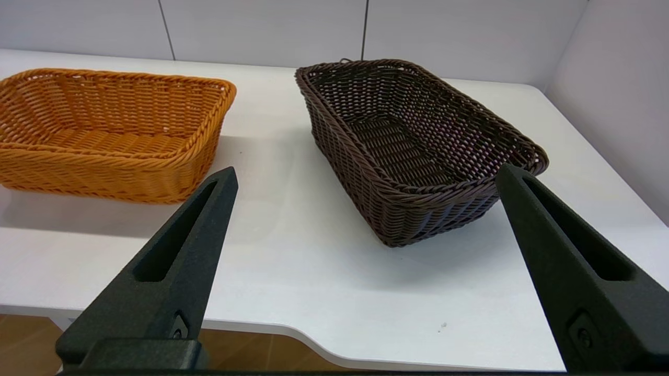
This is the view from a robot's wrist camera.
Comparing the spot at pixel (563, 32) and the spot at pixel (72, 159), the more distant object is the spot at pixel (563, 32).
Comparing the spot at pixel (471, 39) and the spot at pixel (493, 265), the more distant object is the spot at pixel (471, 39).
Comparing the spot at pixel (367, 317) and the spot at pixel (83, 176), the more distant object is the spot at pixel (83, 176).
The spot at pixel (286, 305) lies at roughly 27.8 cm from the camera.
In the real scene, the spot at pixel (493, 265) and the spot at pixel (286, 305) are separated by 19.6 cm, point to point.
